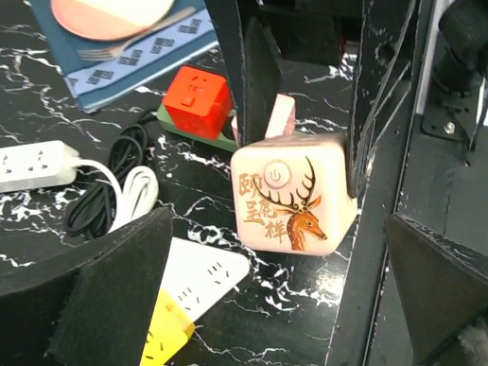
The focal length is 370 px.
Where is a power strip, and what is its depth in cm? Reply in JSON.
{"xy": [40, 165], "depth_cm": 46.0}
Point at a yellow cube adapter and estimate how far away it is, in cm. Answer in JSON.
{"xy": [170, 330], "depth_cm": 34.0}
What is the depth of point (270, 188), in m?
0.19
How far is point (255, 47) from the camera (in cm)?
19.6
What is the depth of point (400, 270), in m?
0.13
